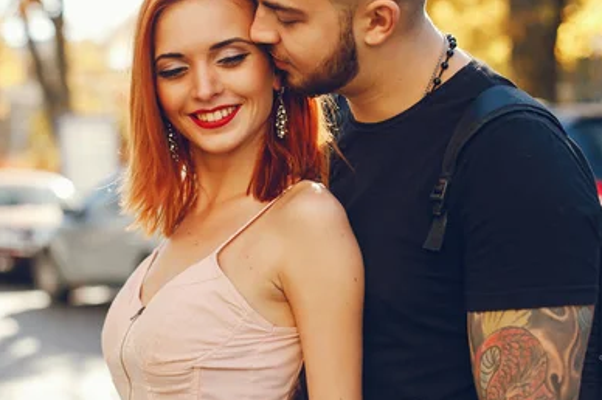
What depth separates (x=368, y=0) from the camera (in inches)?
85.7

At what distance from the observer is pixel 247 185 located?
108 inches

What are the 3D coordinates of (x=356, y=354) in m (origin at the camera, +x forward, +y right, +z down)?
(2.23, 0.11, 0.30)

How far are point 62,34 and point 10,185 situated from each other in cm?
593

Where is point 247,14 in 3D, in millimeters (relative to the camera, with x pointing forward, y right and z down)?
(2620, -125, -433)

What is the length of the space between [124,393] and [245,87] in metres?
0.75

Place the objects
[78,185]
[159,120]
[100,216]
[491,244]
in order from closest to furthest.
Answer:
1. [491,244]
2. [159,120]
3. [100,216]
4. [78,185]

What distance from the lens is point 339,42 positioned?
2236mm

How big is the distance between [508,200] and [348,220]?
1.44 ft

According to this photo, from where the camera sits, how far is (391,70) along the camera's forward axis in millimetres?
2238

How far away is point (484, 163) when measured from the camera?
77.9 inches

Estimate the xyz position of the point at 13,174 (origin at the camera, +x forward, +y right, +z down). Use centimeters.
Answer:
(1949, -503, -44)

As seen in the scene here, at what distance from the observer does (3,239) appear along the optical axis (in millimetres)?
17203

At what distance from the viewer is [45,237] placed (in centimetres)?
1600

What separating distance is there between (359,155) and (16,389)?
7192mm

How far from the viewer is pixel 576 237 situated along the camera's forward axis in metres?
1.91

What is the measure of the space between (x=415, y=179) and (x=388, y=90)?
212 mm

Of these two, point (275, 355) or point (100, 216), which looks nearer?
point (275, 355)

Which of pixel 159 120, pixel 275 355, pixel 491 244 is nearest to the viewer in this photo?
pixel 491 244

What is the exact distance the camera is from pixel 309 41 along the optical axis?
89.4 inches

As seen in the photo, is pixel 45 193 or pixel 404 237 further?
pixel 45 193

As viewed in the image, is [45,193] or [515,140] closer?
[515,140]

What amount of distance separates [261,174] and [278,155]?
2.4 inches
